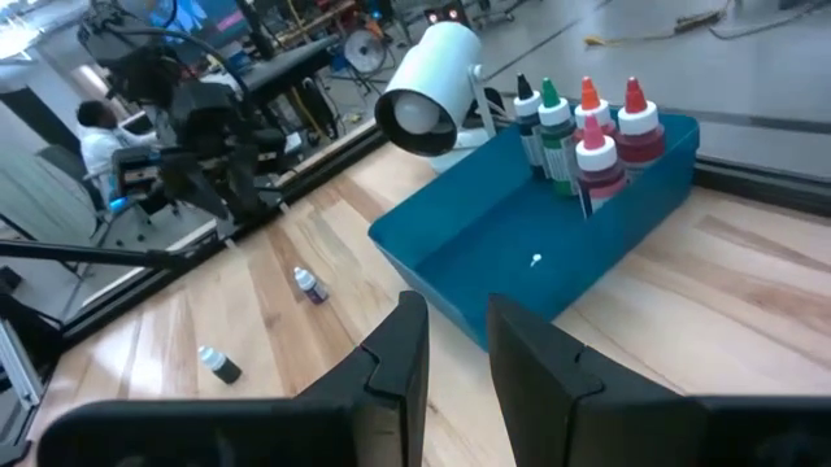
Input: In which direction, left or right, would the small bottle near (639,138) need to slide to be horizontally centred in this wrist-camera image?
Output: left
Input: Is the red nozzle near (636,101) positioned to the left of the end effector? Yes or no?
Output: no
